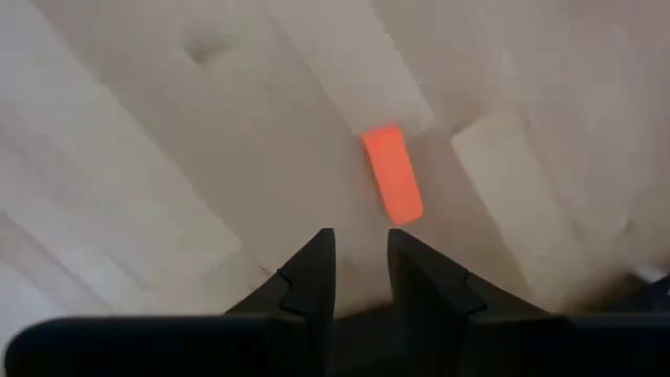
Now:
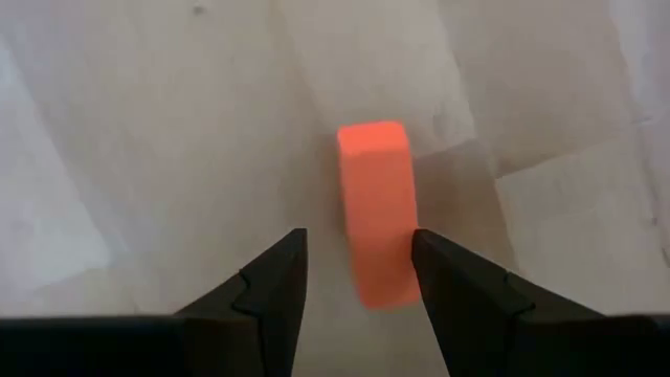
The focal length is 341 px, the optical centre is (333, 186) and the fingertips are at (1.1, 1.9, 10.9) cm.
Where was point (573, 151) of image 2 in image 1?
[487, 115]
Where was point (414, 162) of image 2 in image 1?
[407, 148]
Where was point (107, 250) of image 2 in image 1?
[237, 238]
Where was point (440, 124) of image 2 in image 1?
[415, 120]
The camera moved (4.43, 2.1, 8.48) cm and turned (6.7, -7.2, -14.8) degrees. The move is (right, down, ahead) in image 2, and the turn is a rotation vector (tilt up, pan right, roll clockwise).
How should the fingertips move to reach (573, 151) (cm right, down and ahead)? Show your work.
Match in image 1: (487, 115)
Lens distortion: small
Corrected for the turn = (487, 115) rotated by (-6.7, 7.2, 14.8) degrees = (549, 201)
Shift in y = 201 - 151 = 50 px
Pixels from centre = 201 - 186 = 15 px
Depth = (focal length * move down - pixels from centre * move ahead) / shift = (341 * 2.1 - 15 * 8.48) / 50 = (716.1 - 127.2) / 50 = 588.9 / 50 = 11.8 cm
Right of the camera = (x - centre x) * depth / focal length = (573 - 333) * 11.8 / 341 = 8.3 cm
Down from the camera = (y - centre y) * depth / focal length = (151 - 186) * 11.8 / 341 = -1.2 cm
From the fingertips = (right, down, depth) - fingertips = (8.3, -1.2, 11.8) - (1.1, 1.9, 10.9) = (7.2, -3.1, 0.9) cm
Is that point where the fingertips would close? no
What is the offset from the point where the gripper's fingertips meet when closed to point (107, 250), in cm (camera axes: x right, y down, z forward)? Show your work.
Match in image 1: (237, 238)
Lens distortion: small
Corrected for the turn = (237, 238) rotated by (-6.7, 7.2, 14.8) degrees = (265, 256)
Shift in x = 265 - 107 = 158 px
Pixels from centre = 265 - 333 = -68 px
Depth = (focal length * move right - pixels from centre * move ahead) / shift = (341 * 4.43 - (-68) * 8.48) / 158 = (1510.63 - (-576.64)) / 158 = 2087.27 / 158 = 13.2 cm
Right of the camera ≈ -8.9 cm
Down from the camera ≈ 2.5 cm
From the fingertips = (right, down, depth) - fingertips = (-8.9, 2.5, 13.2) - (1.1, 1.9, 10.9) = (-10.0, 0.6, 2.3) cm
Is that point where the fingertips would close? no
